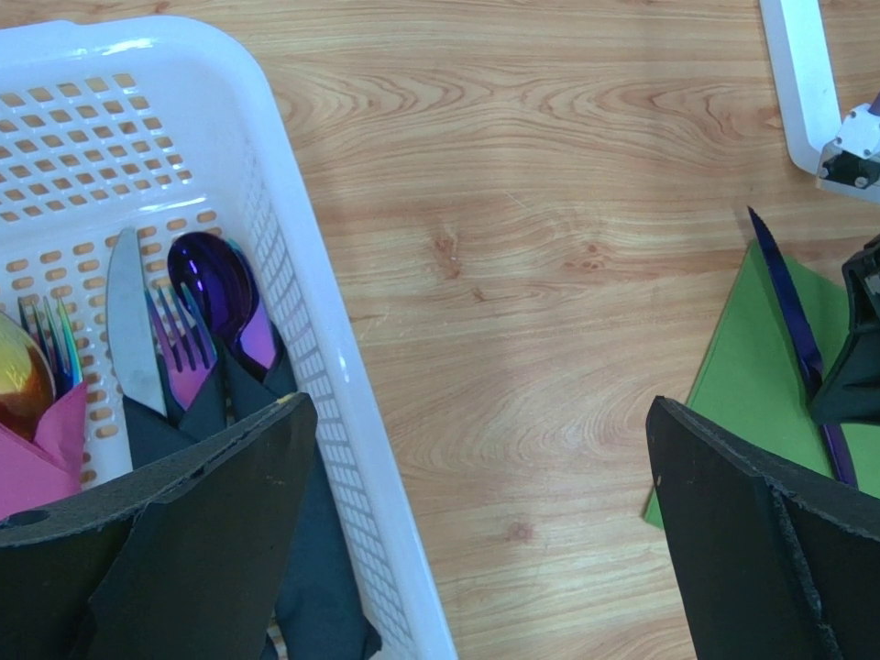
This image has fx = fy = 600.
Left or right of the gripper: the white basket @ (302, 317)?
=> I'd say left.
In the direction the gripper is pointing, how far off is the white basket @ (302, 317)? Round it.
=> Around 9 cm forward.
